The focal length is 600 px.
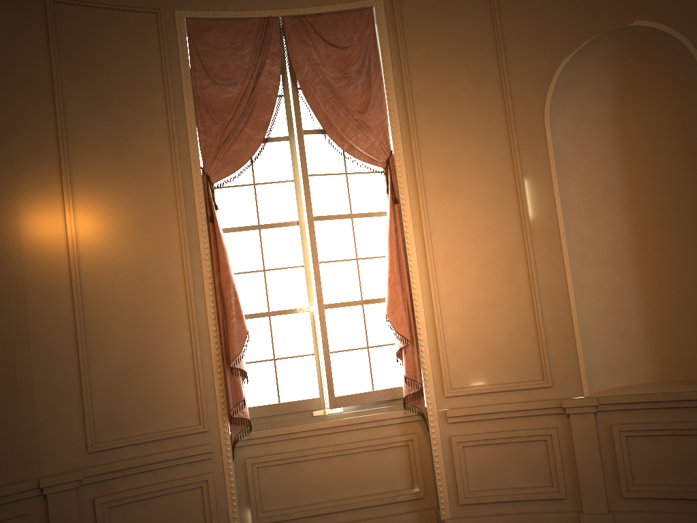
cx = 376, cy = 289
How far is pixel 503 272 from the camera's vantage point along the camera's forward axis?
13.2ft

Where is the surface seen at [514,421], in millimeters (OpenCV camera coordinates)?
(909, 869, 3961)

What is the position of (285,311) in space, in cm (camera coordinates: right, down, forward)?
(-64, 16, 426)

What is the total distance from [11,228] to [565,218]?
338 cm

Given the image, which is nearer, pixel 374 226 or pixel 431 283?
pixel 431 283

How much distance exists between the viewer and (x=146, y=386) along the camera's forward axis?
375 cm

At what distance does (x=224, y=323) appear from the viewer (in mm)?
3896

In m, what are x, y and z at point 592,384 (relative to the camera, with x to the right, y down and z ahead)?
(1.40, 0.62, 3.92)

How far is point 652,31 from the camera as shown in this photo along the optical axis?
3.70 meters

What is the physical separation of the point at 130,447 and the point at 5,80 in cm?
230

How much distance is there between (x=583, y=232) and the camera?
4.08 m

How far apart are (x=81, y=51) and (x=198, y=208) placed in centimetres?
119

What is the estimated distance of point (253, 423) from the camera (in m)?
4.17

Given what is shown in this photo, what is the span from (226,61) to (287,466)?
2808 mm

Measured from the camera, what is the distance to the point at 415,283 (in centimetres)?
410

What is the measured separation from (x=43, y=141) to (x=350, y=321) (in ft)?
7.26

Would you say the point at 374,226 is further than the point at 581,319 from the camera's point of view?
Yes

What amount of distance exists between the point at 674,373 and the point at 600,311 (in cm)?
63

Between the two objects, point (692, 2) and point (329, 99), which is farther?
point (329, 99)

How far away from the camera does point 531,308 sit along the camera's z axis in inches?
156

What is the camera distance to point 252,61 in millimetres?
4156
